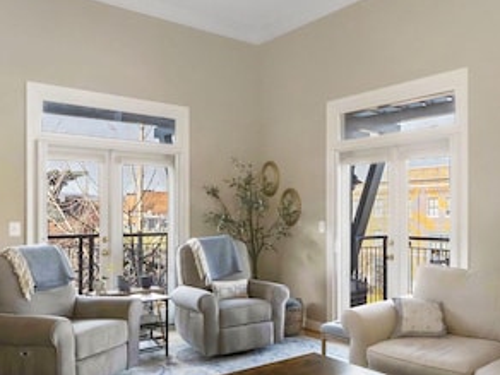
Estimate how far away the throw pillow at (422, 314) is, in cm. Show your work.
Edge pixels: (396, 317), (444, 317)
Physical size ≈ 33.0 cm
Size in the image = 444 - 396 = 48 px
Focal length ≈ 490 px
Depth = focal length · physical size / size in the image = 490 · 33.0 / 48 = 336.9 cm
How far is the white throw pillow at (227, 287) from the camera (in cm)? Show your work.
Edge pixels: (211, 290), (247, 287)
Physical size ≈ 35.5 cm
Size in the image = √((247 - 211)² + (290 - 287)²) = 36 px
Depth = focal length · physical size / size in the image = 490 · 35.5 / 36 = 483.2 cm
